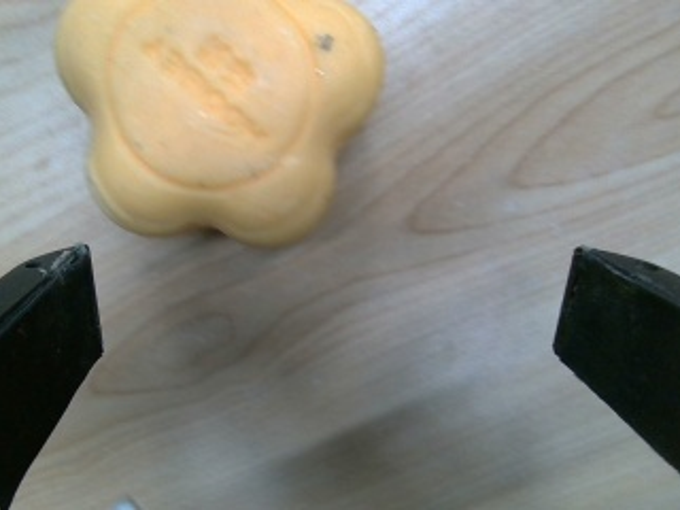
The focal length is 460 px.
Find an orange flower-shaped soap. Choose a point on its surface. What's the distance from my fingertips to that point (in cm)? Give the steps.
Where the fingertips would meet: pixel (319, 263), depth ~ 11.2 cm
Orange flower-shaped soap: pixel (224, 88), depth ~ 8.5 cm
Ahead = object depth - fingertip depth = 8.5 - 11.2 = -2.7 cm
Right of the fingertips ~ -2.0 cm
Down from the fingertips ~ -3.3 cm
Distance = sqrt(ahead**2 + right**2 + down**2) = sqrt((-2.7)**2 + (-2.0)**2 + (-3.3)**2) = 4.7 cm
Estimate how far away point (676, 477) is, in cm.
13.0
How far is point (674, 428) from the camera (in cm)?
6.8
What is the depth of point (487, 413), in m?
0.128
